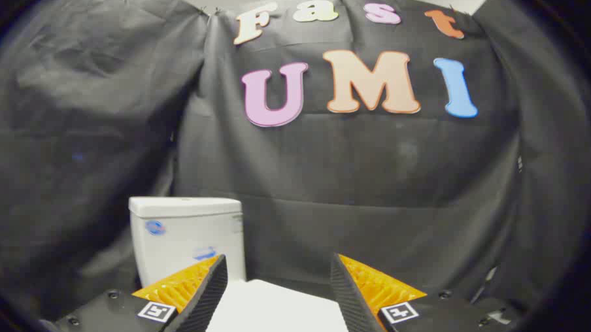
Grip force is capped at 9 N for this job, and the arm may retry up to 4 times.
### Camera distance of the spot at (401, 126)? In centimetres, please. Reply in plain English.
The spot at (401, 126) has a depth from the camera of 67.5 cm.

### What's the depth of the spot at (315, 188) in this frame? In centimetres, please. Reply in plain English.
The spot at (315, 188) is at a depth of 75.7 cm.

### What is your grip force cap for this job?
9 N

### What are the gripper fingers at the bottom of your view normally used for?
They are used to grasp and hold objects.

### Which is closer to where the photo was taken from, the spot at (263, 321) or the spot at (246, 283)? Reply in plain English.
Comparing how far the spot at (263, 321) and the spot at (246, 283) are from the camera, the nearer is the spot at (263, 321).

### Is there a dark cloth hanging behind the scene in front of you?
Yes, there is.

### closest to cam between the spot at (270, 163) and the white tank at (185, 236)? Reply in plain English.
Between the spot at (270, 163) and the white tank at (185, 236), the one more in the foreground is the white tank at (185, 236).

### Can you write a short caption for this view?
A two-fingered gripper faces a black backdrop decorated with colourful letters, with a white tank-like object on the left.

